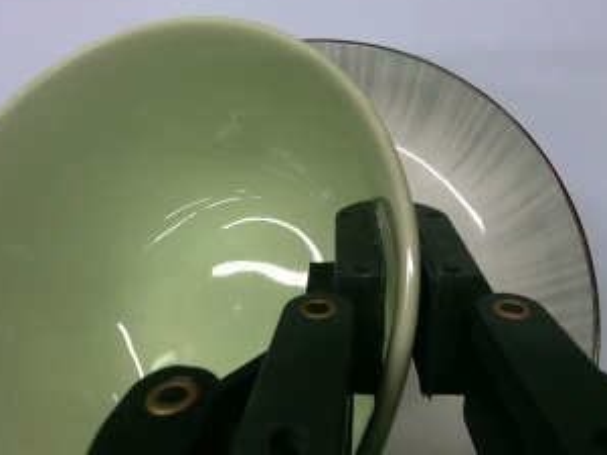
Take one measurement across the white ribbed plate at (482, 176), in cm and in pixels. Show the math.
Real span: about 11.4 cm
Opposite edges: (360, 42), (598, 310)
Apparent span = sqrt((598 - 360)^2 + (310 - 42)^2) = 358 px
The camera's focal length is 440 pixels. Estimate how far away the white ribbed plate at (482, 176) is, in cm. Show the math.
Distance from the camera = focal length * real span / apparent span = 440 * 11.4 / 358 = 14.0 cm
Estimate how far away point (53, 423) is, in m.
0.10
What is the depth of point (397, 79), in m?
0.16
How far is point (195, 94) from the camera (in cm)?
10.9
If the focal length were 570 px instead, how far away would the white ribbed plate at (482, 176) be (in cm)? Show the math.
Distance from the camera = focal length * real span / apparent span = 570 * 11.4 / 358 = 18.2 cm
